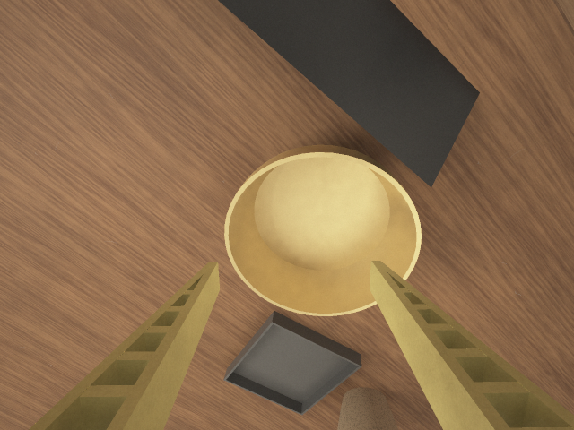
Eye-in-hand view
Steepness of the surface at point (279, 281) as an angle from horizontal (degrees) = 78
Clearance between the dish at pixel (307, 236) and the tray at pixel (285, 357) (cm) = 4.7
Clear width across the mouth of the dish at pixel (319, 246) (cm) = 9.5
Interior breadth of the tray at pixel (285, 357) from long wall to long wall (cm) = 7.7
